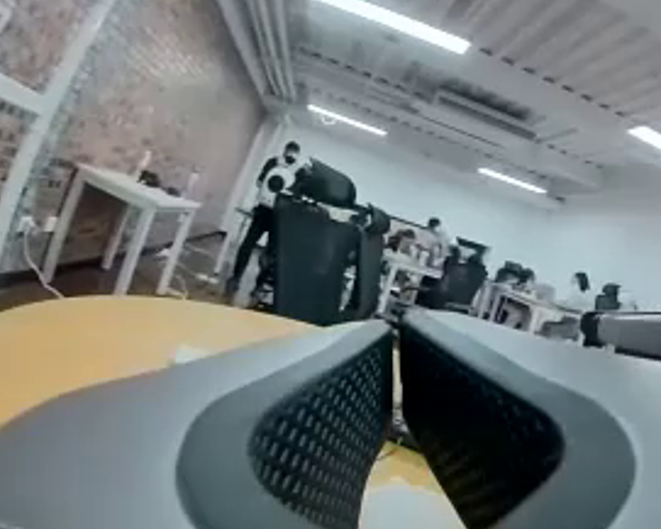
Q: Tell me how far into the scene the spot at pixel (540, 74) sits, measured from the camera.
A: Maybe 2.693 m.
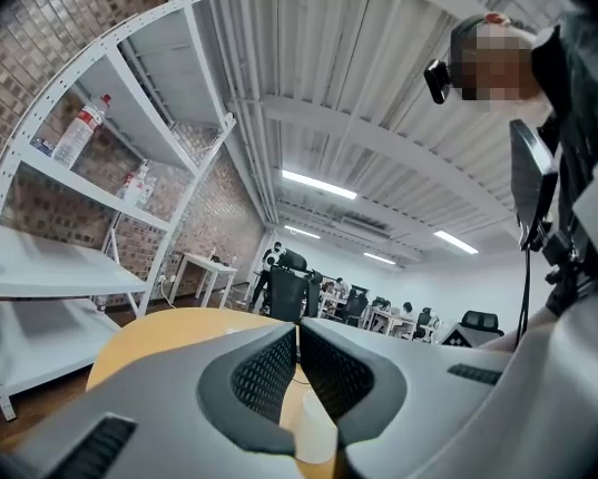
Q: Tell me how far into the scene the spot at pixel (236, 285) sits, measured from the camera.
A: Maybe 4.184 m.
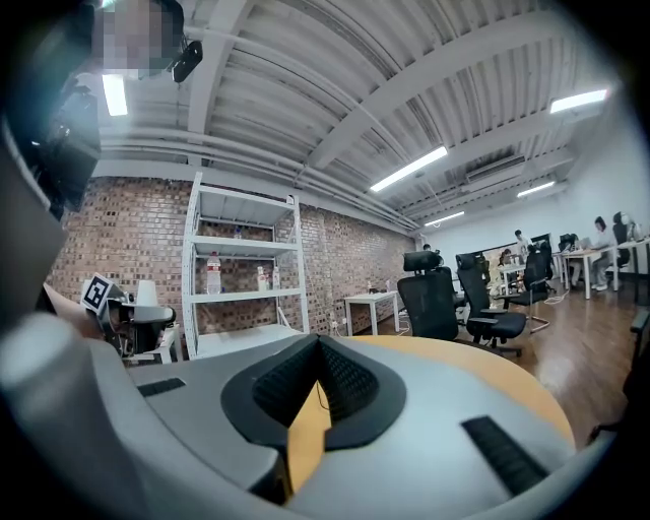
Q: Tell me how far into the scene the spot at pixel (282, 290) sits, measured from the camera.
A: Maybe 1.242 m.
